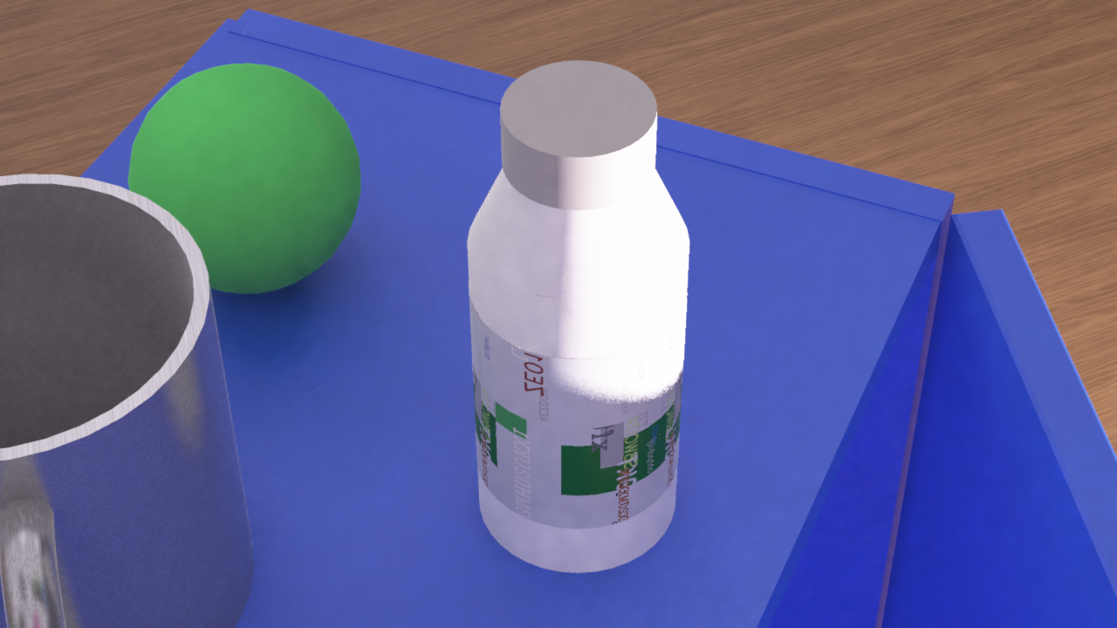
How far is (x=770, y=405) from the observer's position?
491 millimetres

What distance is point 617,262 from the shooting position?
39.8 cm

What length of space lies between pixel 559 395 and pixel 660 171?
15.1cm

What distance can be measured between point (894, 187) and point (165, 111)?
0.632 feet

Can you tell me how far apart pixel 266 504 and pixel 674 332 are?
4.36 inches

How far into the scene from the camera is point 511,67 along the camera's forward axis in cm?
155.0

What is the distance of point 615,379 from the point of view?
414 mm

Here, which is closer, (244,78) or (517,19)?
(244,78)

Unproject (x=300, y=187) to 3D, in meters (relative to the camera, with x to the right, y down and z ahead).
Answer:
(-0.061, -0.030, 0.486)

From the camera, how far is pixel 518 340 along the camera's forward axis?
0.410 meters

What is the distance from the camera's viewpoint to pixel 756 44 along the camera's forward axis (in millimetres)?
1571

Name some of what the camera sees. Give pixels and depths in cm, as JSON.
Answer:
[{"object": "ball", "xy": [250, 173], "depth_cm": 48.1}]

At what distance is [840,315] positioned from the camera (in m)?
0.513

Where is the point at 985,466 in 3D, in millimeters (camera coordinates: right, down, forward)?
(111, 40, 535)

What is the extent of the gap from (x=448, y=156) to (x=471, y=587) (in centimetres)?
14.9

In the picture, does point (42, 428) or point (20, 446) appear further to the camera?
point (42, 428)

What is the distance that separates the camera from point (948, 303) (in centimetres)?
55.3

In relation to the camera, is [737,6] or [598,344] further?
[737,6]
